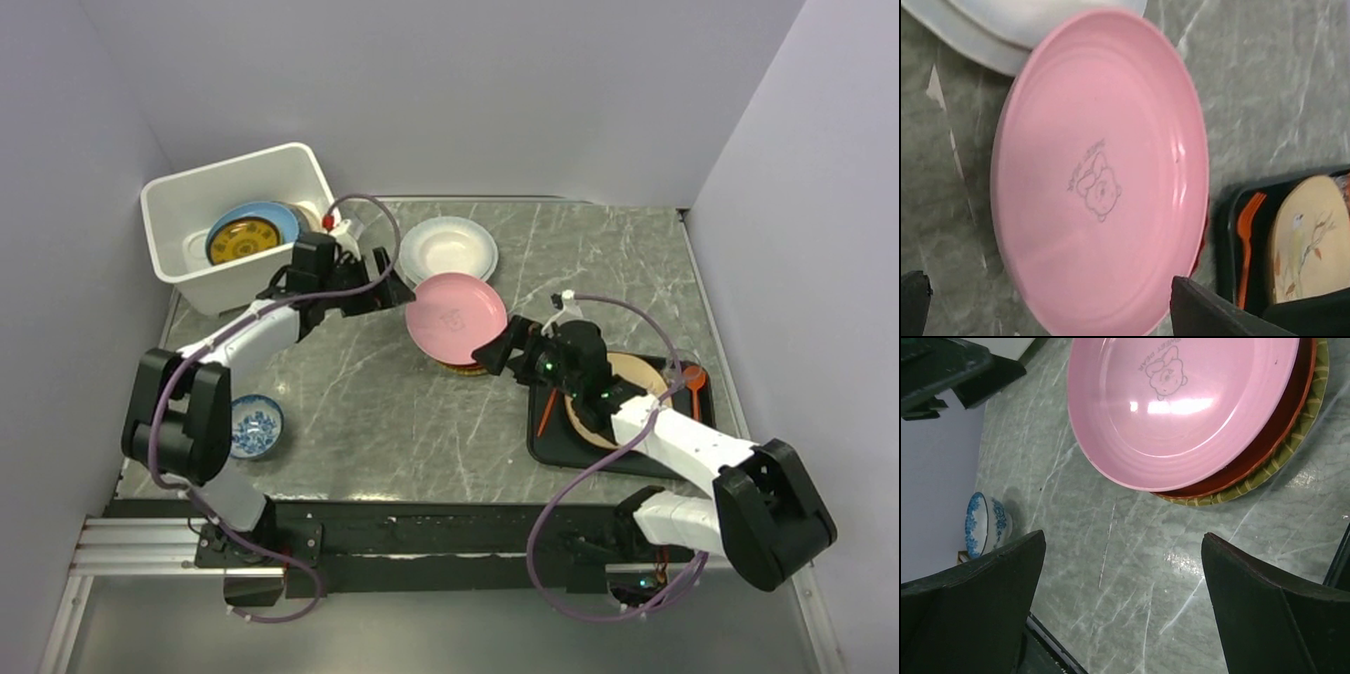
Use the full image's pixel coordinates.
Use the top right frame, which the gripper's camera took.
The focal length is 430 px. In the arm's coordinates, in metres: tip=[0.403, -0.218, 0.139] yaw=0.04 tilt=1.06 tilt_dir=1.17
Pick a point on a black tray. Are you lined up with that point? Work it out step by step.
Black tray: pixel (1229, 213)
Where the gripper would land if lowered straight down: (926, 267)
Error right in the picture ≈ 0.263 m
Error up in the picture ≈ 0.044 m
Picture right, in the arm's axes = (cos(yaw), sin(yaw)) = (cos(0.04), sin(0.04)) = (0.999, 0.040)
Picture up, in the arm's axes = (-sin(yaw), cos(yaw)) = (-0.040, 0.999)
Move = error right × picture right + error up × picture up = 0.263 × (0.999, 0.040) + 0.044 × (-0.040, 0.999) = (0.261, 0.054) m
Target = tip + move = (0.403, -0.218) + (0.261, 0.054) = (0.664, -0.164) m
Length of the move = √(0.261² + 0.054²) = 0.267 m
Lined up (within 0.02 m)? 0.267 ≥ 0.02, so no
